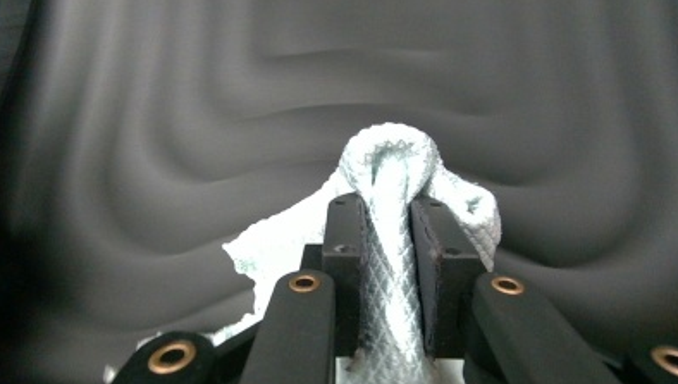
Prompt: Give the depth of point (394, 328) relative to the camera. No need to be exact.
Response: Somewhere near 81 millimeters.

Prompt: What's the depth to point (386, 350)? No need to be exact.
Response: Roughly 80 millimeters.

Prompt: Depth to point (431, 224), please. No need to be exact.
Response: I'd say 83 millimeters.

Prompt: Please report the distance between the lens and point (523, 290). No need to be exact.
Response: Close to 65 millimeters.

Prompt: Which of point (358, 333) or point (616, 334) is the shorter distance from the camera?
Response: It looks like point (358, 333) is nearer.

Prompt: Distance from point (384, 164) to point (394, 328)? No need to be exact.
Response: Approximately 46 millimeters.

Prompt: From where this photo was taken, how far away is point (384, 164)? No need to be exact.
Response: 107 millimeters, roughly.

